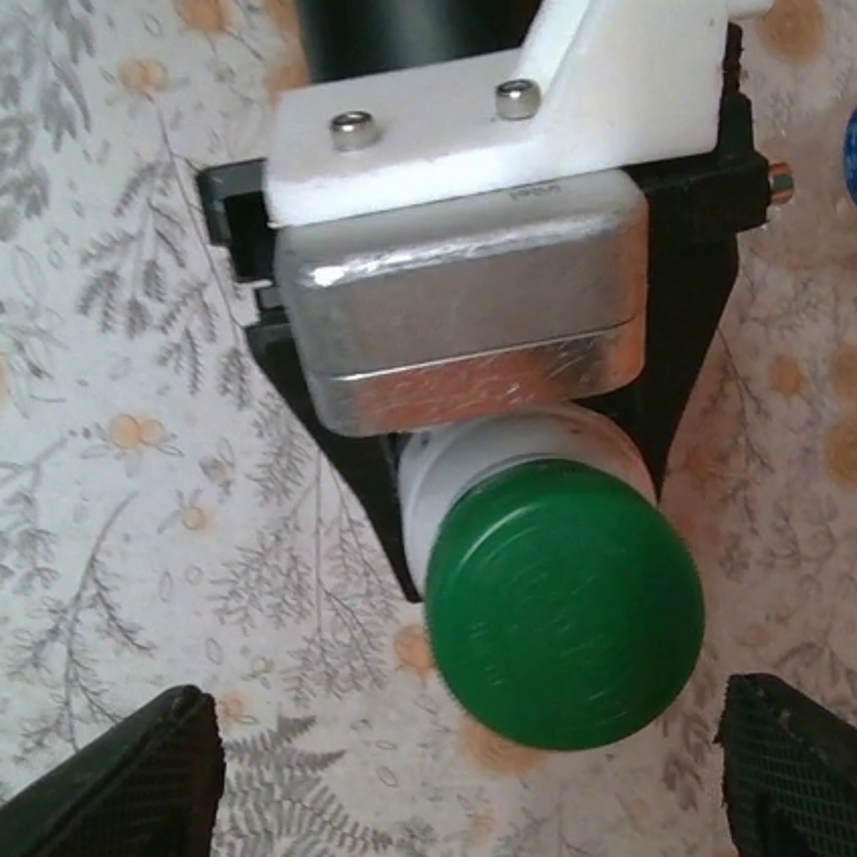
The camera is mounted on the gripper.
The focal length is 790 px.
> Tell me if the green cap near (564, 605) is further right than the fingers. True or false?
True
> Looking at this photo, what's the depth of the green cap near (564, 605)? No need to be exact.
~0.11 m
